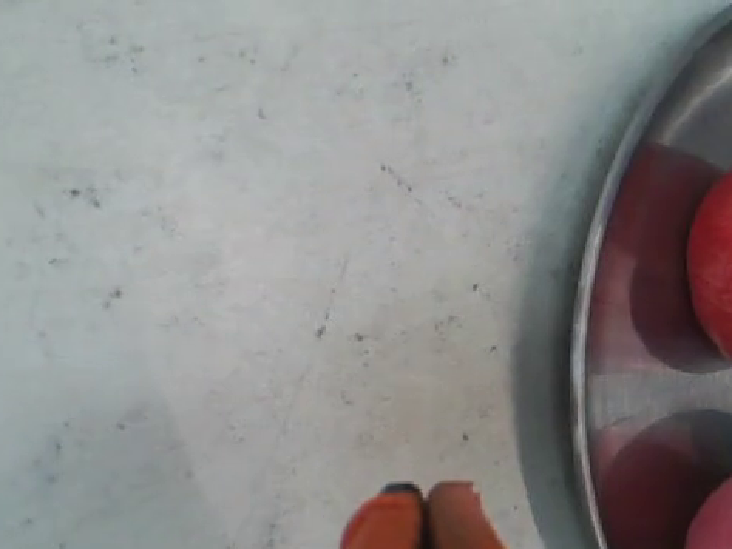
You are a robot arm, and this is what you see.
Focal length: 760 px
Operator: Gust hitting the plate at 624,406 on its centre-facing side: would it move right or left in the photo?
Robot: Right
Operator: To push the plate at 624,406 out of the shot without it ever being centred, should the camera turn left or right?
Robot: Left
